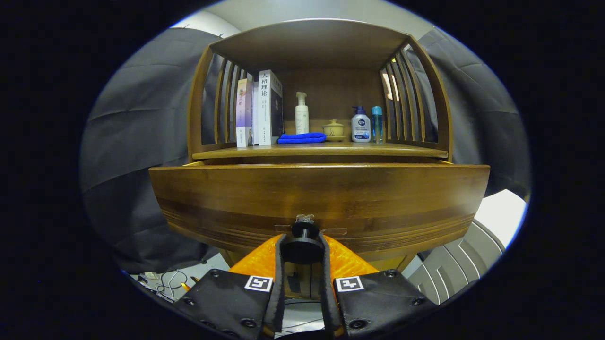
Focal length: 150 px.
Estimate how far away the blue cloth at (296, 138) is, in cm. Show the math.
Physical span ≈ 13.4 cm
Edges: (278, 139), (326, 137)
Span in the image = √((326 − 278)² + (139 − 137)²) = 48 px
Distance from the camera = focal length × physical span / span in the image = 150 × 13.4 / 48 = 41.9 cm
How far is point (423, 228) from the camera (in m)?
0.139
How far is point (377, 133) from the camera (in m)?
0.454
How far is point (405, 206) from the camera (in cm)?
13.4
